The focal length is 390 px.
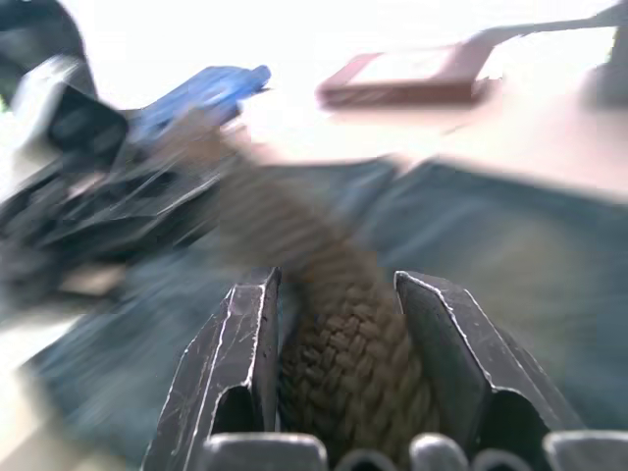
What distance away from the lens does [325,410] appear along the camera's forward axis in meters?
0.075

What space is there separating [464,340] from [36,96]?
19.0 centimetres

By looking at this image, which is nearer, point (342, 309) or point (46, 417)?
point (342, 309)

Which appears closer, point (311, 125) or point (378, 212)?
point (378, 212)

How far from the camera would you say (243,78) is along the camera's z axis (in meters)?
0.761

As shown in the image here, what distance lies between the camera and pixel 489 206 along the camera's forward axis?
34.9 centimetres

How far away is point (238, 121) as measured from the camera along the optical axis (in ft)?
2.221

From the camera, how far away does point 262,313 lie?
0.232 feet

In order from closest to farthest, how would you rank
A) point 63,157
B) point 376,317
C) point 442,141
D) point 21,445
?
point 376,317 → point 63,157 → point 21,445 → point 442,141

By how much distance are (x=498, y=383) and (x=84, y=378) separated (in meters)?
0.352

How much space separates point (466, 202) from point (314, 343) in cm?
31.2

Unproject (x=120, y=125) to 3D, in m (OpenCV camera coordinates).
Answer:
(-0.097, -0.055, 0.191)

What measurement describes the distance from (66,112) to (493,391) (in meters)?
0.193

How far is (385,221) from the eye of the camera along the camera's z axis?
0.361 metres

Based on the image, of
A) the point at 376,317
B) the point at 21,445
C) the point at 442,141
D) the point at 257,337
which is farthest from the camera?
the point at 442,141

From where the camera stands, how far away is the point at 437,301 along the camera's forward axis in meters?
0.076

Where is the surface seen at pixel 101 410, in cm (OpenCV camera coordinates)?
(-16.1, 13.4, 28.9)

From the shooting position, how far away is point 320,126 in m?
0.576

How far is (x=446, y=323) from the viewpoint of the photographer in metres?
0.070

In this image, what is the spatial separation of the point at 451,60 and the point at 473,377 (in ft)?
1.877

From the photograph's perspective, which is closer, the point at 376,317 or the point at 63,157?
the point at 376,317

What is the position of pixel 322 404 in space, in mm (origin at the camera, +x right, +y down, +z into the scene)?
(2, 34, 76)

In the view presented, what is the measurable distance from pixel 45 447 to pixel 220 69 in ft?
2.459
